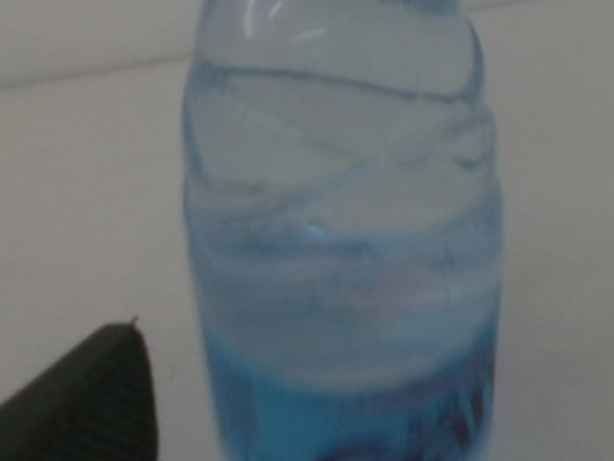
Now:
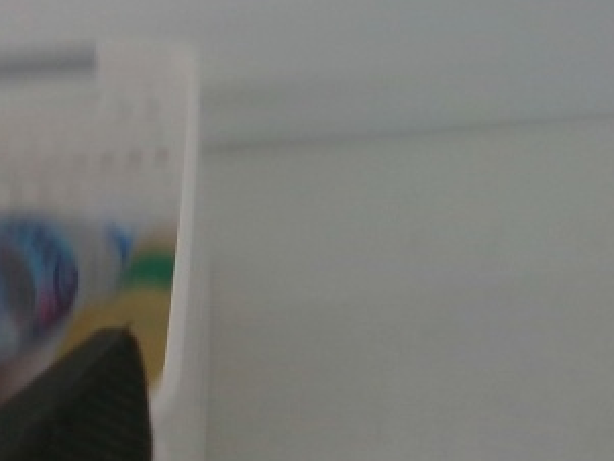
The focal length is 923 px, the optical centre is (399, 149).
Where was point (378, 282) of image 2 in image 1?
out of view
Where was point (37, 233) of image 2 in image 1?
out of view
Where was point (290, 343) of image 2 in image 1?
out of view
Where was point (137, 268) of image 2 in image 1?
out of view
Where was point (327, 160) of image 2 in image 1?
out of view
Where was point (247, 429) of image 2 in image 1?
out of view
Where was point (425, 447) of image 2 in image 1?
out of view
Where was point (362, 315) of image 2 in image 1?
out of view
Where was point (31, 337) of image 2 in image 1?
out of view
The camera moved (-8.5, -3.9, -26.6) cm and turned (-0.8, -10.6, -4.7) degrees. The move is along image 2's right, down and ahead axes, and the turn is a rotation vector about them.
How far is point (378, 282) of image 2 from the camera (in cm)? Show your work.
Match in image 1: out of view, so can't triangulate
Estimated depth ~ 55.6 cm
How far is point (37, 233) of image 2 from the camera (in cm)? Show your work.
Match in image 1: out of view, so can't triangulate
Estimated depth ~ 45.4 cm
